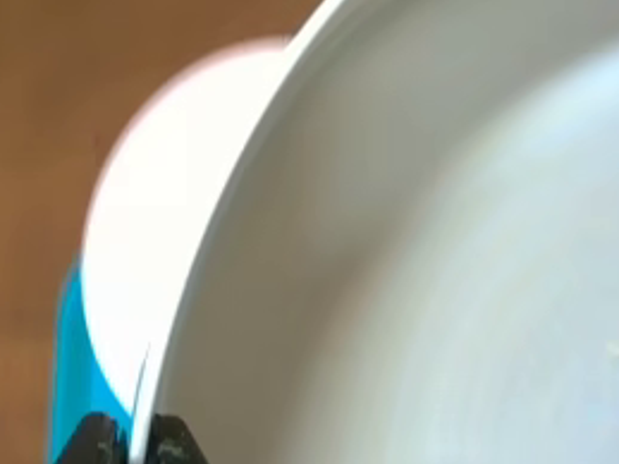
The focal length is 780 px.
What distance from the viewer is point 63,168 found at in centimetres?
47.9

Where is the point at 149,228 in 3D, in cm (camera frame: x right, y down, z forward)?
(-8.1, -0.2, 38.6)

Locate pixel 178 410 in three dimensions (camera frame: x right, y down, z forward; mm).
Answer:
(-17, 22, 98)

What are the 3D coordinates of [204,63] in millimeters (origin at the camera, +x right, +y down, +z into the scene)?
(-61, -98, 444)

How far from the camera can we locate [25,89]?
532 mm

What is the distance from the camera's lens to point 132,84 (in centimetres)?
47.1

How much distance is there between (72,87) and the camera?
504mm

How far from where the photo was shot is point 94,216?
0.402 meters

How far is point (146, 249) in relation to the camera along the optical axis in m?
0.384

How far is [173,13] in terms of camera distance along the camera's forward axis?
0.473 m

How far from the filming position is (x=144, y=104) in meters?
0.461

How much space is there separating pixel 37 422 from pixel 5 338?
0.063 metres

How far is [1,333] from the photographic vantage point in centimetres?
46.0
